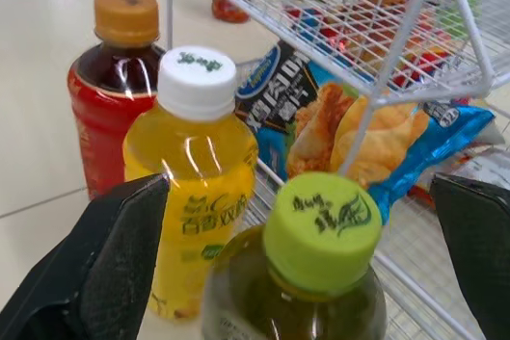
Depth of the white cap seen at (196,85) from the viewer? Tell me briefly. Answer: Somewhere near 0.136 m.
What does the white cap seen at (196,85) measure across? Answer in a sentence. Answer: My estimate is 0.029 m.
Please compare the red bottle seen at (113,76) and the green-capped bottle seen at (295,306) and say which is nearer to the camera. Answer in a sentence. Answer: The nearer one is the green-capped bottle.
